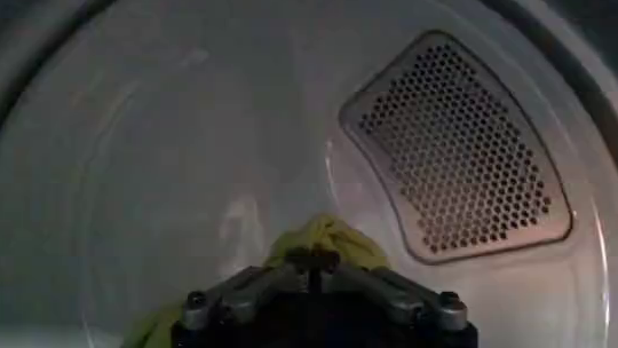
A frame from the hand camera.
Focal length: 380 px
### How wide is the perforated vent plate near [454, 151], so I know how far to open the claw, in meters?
0.162 m

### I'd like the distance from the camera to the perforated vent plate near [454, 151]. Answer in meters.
0.383 m

